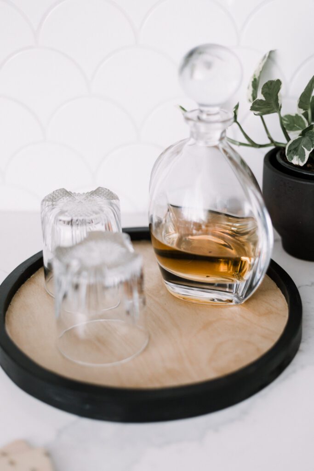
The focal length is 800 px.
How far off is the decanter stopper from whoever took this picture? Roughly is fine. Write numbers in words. sixty-six centimetres
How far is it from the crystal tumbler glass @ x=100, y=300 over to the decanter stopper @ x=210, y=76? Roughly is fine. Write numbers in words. twenty-two centimetres
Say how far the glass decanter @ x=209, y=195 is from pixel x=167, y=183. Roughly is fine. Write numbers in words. four centimetres
